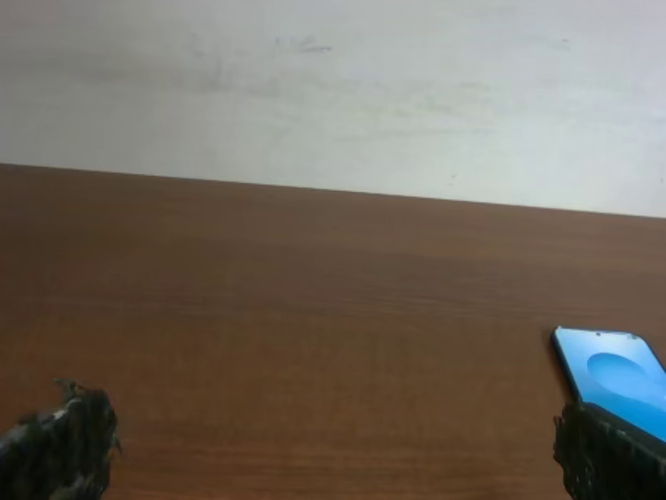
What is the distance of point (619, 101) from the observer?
21.90 inches

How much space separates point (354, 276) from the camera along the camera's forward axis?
45.9cm

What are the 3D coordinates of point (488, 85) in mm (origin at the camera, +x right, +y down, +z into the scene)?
(181, -191, 556)

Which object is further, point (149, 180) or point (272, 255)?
point (149, 180)

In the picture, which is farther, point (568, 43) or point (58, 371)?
point (568, 43)

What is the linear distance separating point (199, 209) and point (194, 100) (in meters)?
0.135

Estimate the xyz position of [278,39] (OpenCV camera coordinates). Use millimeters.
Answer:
(-61, -237, 546)

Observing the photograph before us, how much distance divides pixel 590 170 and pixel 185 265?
50.0 centimetres

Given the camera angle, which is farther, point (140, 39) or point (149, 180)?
point (149, 180)

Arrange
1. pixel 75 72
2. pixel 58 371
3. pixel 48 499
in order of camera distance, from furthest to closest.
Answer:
pixel 75 72 → pixel 58 371 → pixel 48 499

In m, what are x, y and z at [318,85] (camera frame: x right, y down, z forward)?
(-0.016, -0.192, 0.568)

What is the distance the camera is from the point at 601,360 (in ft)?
1.181

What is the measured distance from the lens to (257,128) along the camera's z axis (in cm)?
59.7

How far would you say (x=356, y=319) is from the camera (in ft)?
1.318

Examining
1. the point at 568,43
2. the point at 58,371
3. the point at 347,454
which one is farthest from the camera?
the point at 568,43

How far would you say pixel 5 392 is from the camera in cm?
31.3

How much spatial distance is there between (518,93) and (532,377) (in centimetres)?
35.3

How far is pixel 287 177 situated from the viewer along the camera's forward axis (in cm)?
62.5

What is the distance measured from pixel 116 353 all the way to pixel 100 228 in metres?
0.201

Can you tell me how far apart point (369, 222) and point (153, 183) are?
0.276 m

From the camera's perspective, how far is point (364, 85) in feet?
1.854

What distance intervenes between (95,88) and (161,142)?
0.094 metres

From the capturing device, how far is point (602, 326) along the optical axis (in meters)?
0.411
